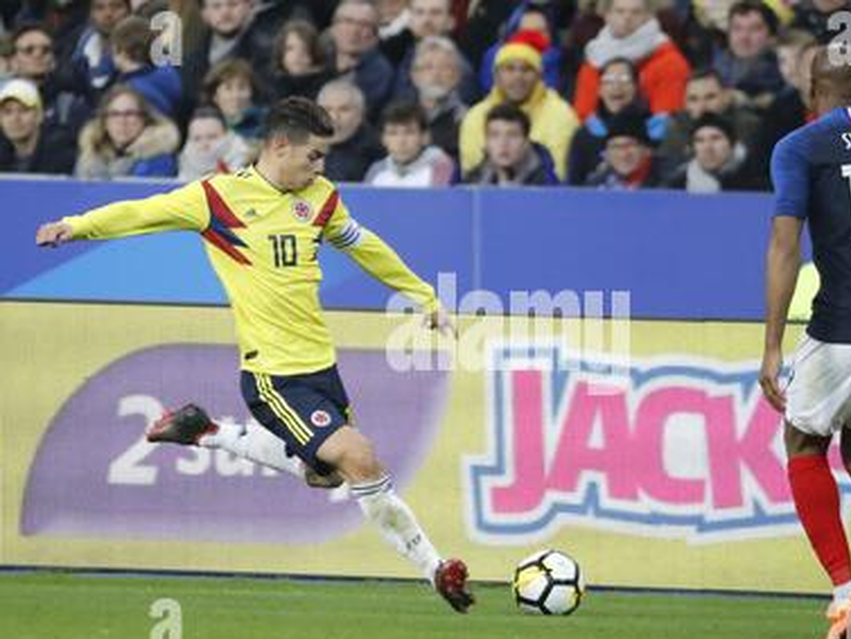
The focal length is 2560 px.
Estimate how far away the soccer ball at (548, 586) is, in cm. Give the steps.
Edges: (511, 583), (585, 583)
True span ≈ 31.5 cm
Span in the image = 585 - 511 = 74 px
Depth = focal length · true span / span in the image = 2560 · 31.5 / 74 = 1089.7 cm
